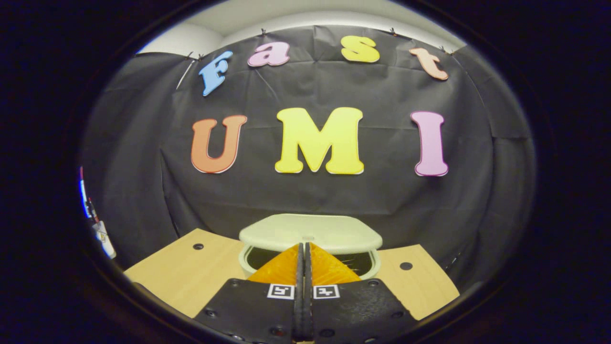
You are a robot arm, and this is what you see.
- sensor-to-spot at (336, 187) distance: 23 inches
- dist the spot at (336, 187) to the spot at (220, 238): 25 inches
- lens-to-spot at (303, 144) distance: 23 inches
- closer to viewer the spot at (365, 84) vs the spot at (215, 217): The spot at (365, 84)
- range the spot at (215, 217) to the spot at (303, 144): 23 inches
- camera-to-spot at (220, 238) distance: 24 inches
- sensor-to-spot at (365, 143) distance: 21 inches
